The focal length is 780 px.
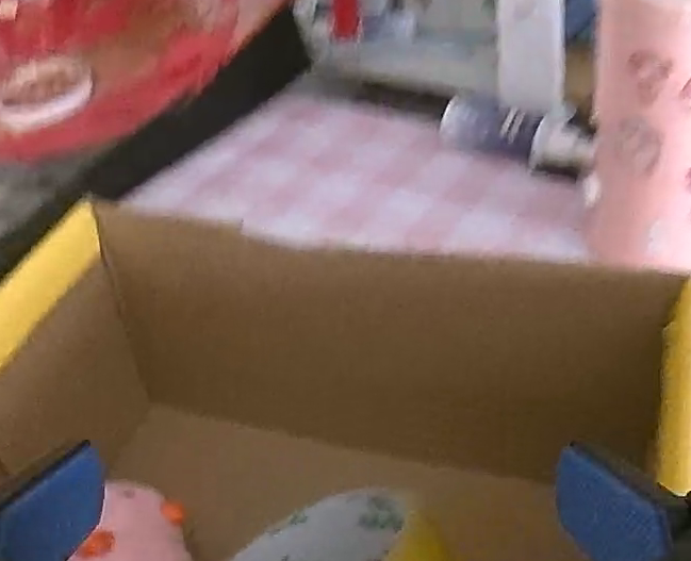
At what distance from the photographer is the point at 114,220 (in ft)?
1.037

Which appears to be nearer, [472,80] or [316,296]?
[316,296]

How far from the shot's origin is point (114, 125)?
0.532 metres

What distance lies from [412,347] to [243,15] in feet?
1.331

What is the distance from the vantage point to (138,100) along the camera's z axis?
1.799ft

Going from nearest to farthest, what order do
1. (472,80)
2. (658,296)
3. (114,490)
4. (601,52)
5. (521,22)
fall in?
(658,296)
(114,490)
(601,52)
(521,22)
(472,80)

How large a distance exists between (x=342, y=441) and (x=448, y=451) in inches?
1.96

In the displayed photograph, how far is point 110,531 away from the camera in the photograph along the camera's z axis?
265 millimetres

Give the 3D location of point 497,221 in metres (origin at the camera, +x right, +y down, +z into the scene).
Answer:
(0.093, -0.036, 0.481)

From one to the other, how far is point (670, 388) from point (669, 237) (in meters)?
0.195

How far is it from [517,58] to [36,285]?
1.207ft

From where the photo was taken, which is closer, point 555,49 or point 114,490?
point 114,490

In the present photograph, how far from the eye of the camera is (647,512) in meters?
0.098

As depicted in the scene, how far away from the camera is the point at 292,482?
0.343 meters

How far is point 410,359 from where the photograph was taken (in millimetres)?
302

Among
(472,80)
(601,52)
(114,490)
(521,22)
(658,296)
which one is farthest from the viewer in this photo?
(472,80)

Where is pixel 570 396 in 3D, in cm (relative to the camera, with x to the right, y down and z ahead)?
(8.3, 4.3, 28.4)

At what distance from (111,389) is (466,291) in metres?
0.172

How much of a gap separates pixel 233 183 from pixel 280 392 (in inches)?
9.44

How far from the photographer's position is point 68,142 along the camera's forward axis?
0.522m

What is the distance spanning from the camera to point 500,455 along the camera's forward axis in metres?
0.321

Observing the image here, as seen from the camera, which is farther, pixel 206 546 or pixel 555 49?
pixel 555 49

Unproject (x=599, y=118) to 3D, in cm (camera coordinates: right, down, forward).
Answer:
(13.4, -8.4, 39.7)
